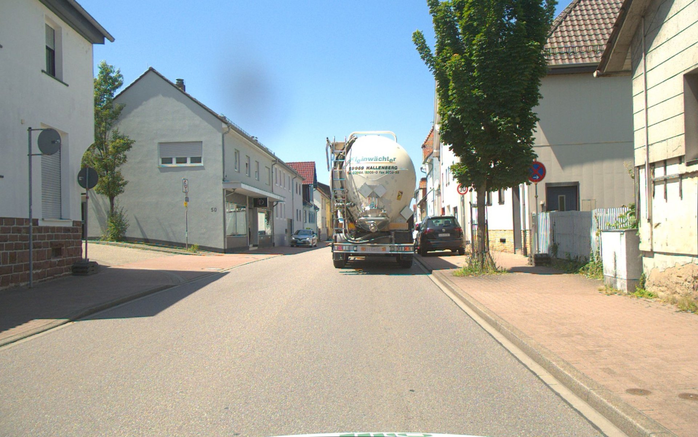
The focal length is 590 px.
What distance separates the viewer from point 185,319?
9398 mm

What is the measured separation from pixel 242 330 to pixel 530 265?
1069 centimetres

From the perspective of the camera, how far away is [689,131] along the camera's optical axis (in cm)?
840

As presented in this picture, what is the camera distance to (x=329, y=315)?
9.13 meters

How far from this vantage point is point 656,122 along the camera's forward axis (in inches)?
369

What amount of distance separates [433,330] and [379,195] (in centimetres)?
831

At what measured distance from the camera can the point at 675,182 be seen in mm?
8880

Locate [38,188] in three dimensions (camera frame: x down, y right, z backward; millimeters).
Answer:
(-656, -8205, -15235)

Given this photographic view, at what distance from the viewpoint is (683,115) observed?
8.56m

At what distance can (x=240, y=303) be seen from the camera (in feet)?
35.6

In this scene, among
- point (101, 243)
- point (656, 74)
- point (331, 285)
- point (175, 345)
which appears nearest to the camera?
point (175, 345)

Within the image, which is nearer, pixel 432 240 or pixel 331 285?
pixel 331 285

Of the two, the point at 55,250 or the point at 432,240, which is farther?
the point at 432,240

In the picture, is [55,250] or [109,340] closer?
[109,340]

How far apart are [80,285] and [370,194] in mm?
7683

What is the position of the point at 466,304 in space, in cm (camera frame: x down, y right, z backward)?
(151, 198, -1033)

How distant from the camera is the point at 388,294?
11712 millimetres

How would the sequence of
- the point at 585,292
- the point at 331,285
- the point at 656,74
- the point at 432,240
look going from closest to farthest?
the point at 656,74 < the point at 585,292 < the point at 331,285 < the point at 432,240

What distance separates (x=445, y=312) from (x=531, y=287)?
2.69 meters

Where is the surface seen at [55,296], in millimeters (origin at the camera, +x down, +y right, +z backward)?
(1612, -6194, -12162)

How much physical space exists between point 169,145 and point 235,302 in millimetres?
22868

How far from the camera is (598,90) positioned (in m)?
20.8

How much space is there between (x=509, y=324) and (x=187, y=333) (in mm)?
4374
